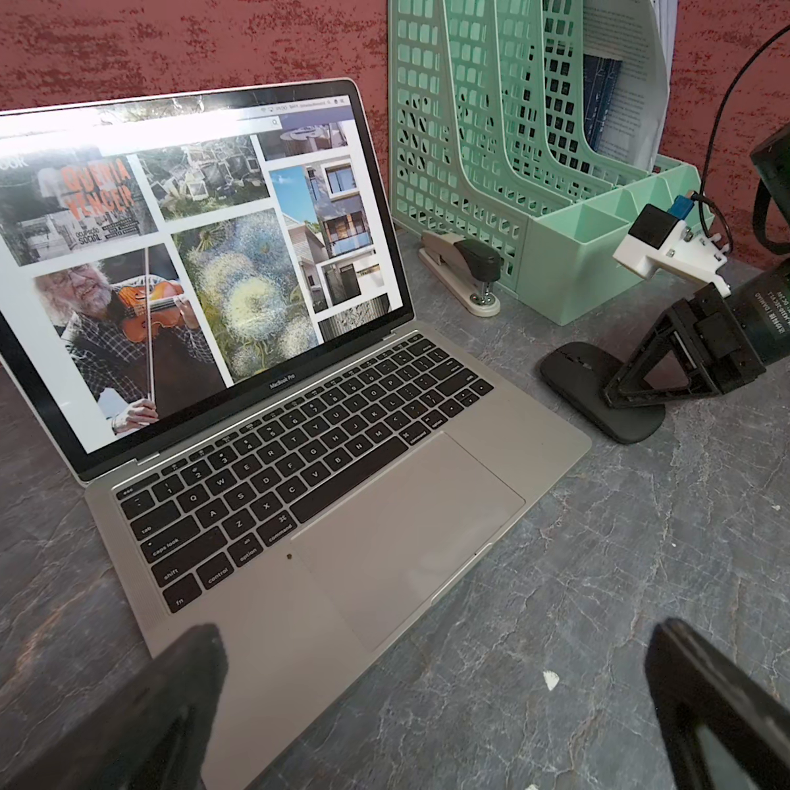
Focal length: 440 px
The slim silver-grey laptop: left or right of the hand? Reply in plain English.
Left!
Can you see if the stapler @ (460,259) is left of the fingertips? Return a boolean.
False
How far forward, along the gripper's axis, is the slim silver-grey laptop from the tips of the jaws? No need to be exact. Reply in plain English.
Estimated 21 centimetres.
Estimate the distance between the camera and the stapler @ (460,259). No need to be exact. Reply in plain English.
50 centimetres from the camera.
